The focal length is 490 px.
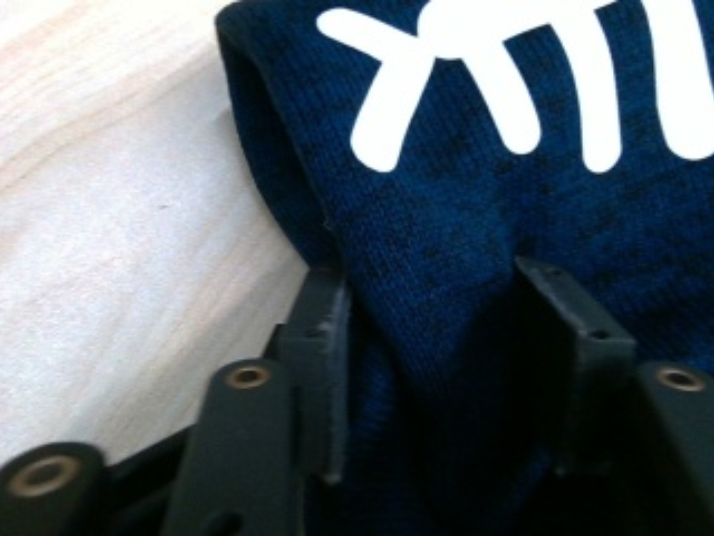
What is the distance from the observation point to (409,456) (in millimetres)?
88

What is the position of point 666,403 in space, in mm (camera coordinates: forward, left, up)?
(59, -39, -17)

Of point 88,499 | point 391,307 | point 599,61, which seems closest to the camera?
point 88,499

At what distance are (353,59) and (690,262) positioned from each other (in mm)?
87

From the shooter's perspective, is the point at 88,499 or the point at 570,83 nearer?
the point at 88,499

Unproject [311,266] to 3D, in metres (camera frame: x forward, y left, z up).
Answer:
(0.099, 0.009, 0.000)

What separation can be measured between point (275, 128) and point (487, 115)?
0.043m

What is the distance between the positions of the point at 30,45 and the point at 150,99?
28mm

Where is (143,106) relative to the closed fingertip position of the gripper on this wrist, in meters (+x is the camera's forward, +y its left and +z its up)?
(0.005, 0.067, 0.046)

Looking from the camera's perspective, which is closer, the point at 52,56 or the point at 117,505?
the point at 117,505

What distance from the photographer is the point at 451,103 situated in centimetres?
9.6

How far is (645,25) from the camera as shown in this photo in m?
0.110

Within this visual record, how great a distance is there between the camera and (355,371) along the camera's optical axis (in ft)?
0.289

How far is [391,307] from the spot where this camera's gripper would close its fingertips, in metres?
0.029

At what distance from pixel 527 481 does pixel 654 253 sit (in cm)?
5.9

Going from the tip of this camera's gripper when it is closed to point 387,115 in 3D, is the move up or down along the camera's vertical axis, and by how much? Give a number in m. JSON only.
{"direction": "up", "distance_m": 0.037}

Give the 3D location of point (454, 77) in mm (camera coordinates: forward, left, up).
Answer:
(97, -20, 39)

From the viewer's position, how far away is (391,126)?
92 millimetres

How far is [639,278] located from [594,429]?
47 mm

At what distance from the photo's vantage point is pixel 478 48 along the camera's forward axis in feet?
0.327

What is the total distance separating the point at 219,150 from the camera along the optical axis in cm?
11.8

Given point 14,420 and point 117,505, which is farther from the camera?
point 14,420

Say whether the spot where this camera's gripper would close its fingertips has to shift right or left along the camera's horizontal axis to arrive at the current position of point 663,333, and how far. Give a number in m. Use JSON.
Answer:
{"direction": "right", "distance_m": 0.049}

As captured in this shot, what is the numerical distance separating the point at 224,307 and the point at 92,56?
67mm

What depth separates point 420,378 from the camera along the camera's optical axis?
0.279 feet

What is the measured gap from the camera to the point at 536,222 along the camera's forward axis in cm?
9.9

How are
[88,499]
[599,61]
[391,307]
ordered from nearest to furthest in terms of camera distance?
[88,499], [391,307], [599,61]
